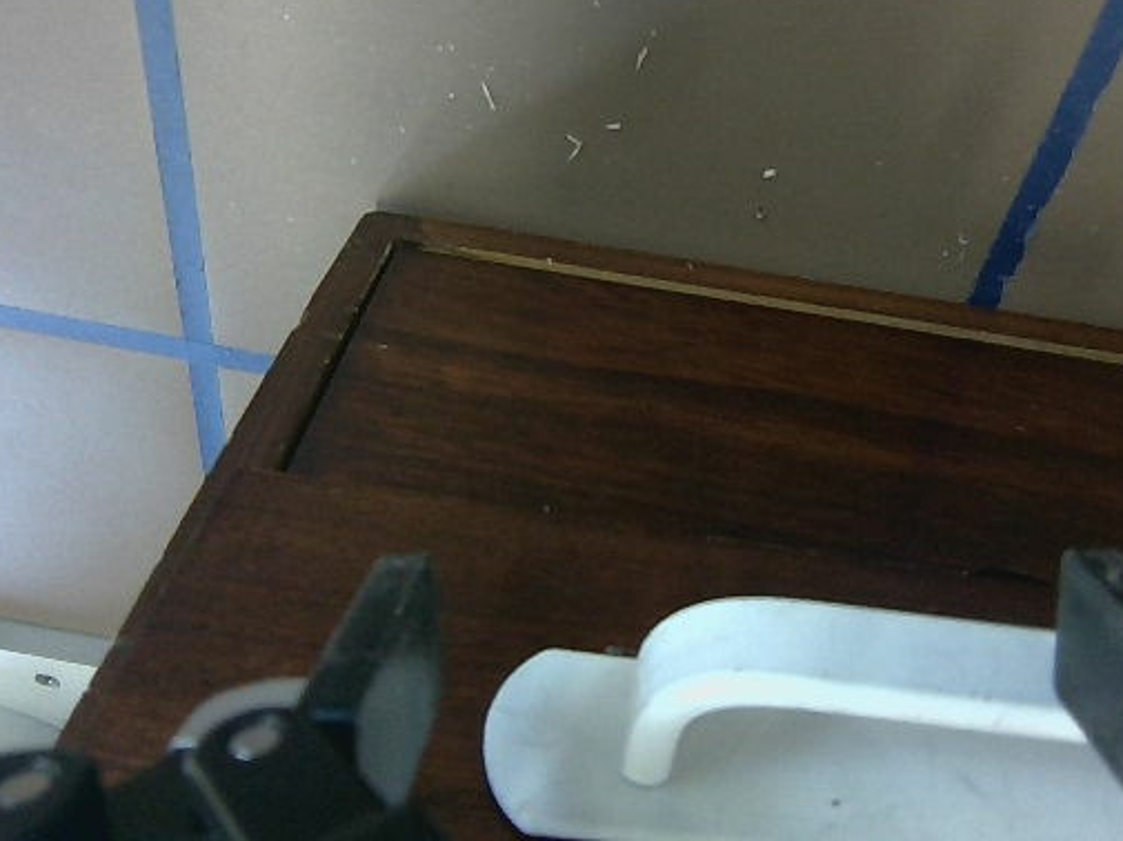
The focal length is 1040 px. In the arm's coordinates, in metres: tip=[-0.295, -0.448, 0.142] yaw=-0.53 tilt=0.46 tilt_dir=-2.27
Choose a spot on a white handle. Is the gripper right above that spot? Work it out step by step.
White handle: pixel (877, 675)
Spot straight below the gripper: (768, 107)
Offset right in the image ≈ 0.021 m
Offset up in the image ≈ -0.019 m
Image right, in the arm's axes = (cos(yaw), sin(yaw)) = (cos(-0.53), sin(-0.53)) = (0.863, -0.506)
Image up, in the arm's axes = (-sin(yaw), cos(yaw)) = (0.506, 0.863)
Move = offset right × image right + offset up × image up = 0.021 × (0.863, -0.506) + (-0.019) × (0.506, 0.863) = (0.009, -0.027) m
Goal = tip + move = (-0.295, -0.448) + (0.009, -0.027) = (-0.286, -0.475) m
Distance to move = √(0.009² + (-0.027)²) = 0.028 m
Lined up (within 0.02 m)? 0.028 ≥ 0.02, so no
